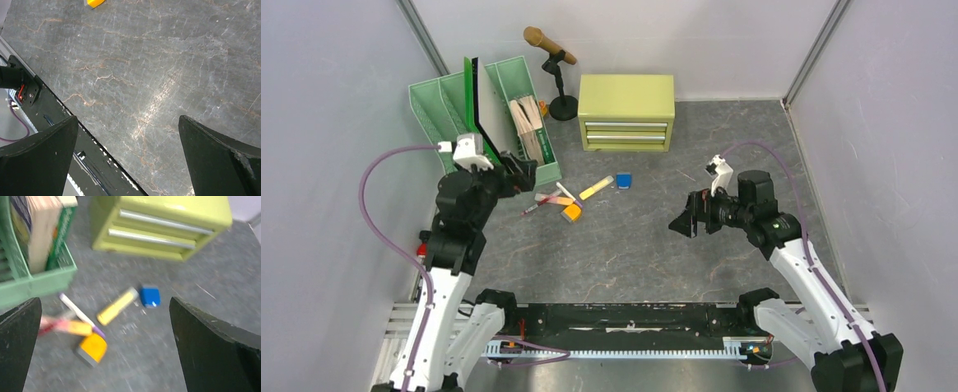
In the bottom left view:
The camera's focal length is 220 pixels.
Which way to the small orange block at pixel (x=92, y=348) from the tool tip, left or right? From what I can see, left.
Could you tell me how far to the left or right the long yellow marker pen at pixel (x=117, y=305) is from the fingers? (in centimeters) Estimate: 2.2 centimeters right.
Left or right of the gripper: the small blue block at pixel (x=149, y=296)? Right for the small blue block at pixel (x=149, y=296).
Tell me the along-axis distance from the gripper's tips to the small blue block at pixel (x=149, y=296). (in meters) 0.204 meters along the approach axis.
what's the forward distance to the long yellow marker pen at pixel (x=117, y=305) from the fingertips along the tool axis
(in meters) Something like 0.169 meters.
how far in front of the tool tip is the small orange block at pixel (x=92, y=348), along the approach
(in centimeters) Around 7.3 centimeters forward.
